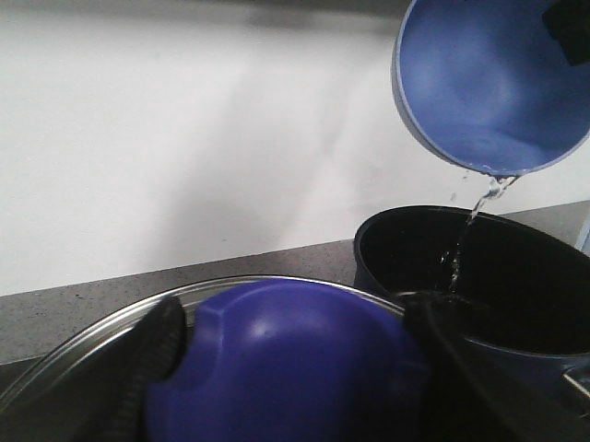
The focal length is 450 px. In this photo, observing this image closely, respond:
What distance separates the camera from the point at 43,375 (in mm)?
183

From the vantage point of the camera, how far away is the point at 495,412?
6.3cm

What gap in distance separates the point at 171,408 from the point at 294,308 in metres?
0.035

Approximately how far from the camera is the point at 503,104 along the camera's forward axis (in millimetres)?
344

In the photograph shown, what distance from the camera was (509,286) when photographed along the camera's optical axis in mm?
380

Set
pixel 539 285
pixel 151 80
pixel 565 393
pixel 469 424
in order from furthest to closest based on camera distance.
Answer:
1. pixel 151 80
2. pixel 539 285
3. pixel 565 393
4. pixel 469 424

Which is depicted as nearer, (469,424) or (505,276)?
(469,424)

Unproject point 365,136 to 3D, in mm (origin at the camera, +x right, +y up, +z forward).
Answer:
(84, 79, 546)

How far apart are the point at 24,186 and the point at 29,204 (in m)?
0.018

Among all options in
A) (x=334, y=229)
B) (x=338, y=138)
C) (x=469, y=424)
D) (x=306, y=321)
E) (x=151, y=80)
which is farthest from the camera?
(x=334, y=229)

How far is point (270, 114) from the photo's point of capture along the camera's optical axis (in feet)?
1.571

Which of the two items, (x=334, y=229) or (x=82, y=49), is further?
(x=334, y=229)

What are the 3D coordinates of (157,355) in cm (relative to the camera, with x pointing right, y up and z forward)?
(-2.4, -2.6, 7.8)

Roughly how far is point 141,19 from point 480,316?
0.386 m

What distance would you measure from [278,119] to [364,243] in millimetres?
198

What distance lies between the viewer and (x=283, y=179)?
522mm

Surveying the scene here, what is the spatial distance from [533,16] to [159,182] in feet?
1.152

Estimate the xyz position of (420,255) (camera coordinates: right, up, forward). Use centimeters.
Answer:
(11.0, -4.7, 40.0)

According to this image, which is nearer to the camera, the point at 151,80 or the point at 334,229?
the point at 151,80

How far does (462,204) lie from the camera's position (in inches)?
26.72

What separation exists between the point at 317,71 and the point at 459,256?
0.237m

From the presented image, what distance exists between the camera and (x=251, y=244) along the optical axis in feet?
1.784

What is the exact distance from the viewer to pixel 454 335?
0.082 m
